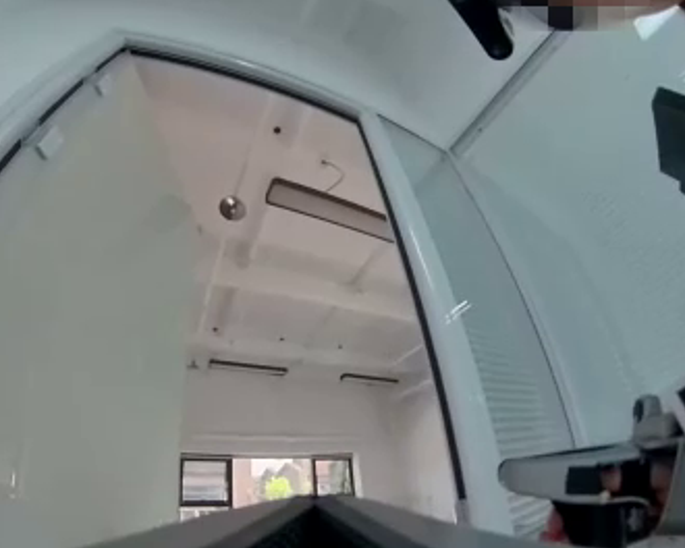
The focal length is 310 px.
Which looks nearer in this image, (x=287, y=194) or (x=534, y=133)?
(x=534, y=133)

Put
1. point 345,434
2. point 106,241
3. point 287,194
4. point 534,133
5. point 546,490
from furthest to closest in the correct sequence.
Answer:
point 345,434
point 287,194
point 534,133
point 106,241
point 546,490

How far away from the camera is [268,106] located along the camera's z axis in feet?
7.710

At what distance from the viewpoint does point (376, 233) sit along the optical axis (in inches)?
93.58

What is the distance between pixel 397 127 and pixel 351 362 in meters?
4.477

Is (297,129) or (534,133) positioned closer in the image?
(534,133)

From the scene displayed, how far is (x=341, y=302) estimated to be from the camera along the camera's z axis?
154.72 inches

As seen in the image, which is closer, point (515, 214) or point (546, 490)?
point (546, 490)

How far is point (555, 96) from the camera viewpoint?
3.224ft

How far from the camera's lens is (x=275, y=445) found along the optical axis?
183.27 inches

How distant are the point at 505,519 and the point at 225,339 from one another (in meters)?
4.461

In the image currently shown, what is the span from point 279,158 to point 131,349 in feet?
7.503

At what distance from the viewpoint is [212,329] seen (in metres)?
4.284

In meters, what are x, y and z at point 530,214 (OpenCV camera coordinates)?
(0.651, -0.225, 1.032)

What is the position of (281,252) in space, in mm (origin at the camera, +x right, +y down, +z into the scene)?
(-684, -255, 3507)

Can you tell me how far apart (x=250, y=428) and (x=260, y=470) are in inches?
32.70

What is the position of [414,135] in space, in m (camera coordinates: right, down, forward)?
(0.303, -0.592, 1.316)

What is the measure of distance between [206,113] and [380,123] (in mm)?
1754

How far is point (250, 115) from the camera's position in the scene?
2371 mm

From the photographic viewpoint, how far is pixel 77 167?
2.024 feet

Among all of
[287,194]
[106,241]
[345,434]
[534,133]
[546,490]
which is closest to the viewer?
[546,490]

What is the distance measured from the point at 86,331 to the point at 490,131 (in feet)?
5.125

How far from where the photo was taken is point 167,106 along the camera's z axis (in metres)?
2.148
